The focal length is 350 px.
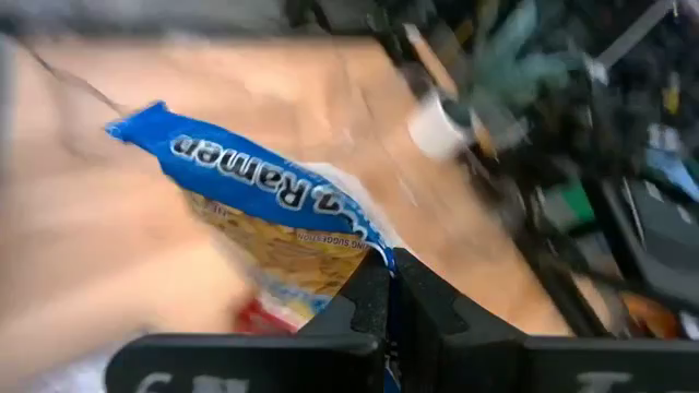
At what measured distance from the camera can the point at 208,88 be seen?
430 millimetres

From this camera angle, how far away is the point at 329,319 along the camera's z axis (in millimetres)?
63

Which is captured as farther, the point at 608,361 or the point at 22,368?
the point at 22,368

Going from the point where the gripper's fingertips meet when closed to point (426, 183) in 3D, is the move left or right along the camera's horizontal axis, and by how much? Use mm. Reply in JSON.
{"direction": "right", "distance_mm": 114}

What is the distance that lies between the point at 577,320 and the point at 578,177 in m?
0.259

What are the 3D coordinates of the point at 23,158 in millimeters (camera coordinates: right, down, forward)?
(-273, -35, 291)

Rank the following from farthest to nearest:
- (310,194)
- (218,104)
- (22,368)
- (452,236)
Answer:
1. (452,236)
2. (218,104)
3. (22,368)
4. (310,194)

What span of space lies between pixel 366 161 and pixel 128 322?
1.180ft

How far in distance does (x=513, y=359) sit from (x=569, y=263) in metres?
0.687

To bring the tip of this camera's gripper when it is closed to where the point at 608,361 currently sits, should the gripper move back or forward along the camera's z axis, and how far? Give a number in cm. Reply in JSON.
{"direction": "back", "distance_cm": 7.4}

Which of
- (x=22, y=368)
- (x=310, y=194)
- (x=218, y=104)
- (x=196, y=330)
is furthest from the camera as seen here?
(x=218, y=104)

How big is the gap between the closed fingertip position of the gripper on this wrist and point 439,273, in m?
0.422

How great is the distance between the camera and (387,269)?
90 millimetres

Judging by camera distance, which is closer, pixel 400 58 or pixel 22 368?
pixel 22 368

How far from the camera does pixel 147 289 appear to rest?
0.298 meters

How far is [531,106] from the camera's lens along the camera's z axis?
51.8 centimetres

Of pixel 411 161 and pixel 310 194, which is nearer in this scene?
pixel 310 194

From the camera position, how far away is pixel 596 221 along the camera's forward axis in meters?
0.923

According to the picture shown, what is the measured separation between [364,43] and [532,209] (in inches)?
18.01

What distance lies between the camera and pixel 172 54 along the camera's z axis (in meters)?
0.423

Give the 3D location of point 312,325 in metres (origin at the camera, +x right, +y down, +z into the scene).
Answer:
(-0.007, 0.022, 0.061)

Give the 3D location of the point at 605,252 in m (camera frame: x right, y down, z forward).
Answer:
(0.642, 0.132, 0.888)

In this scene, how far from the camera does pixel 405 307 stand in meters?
0.082

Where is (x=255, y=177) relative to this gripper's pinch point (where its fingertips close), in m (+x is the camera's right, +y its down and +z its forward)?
(-0.043, -0.027, 0.010)

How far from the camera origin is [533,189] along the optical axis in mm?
627

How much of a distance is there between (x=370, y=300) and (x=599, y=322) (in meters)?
0.755

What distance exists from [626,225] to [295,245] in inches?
39.98
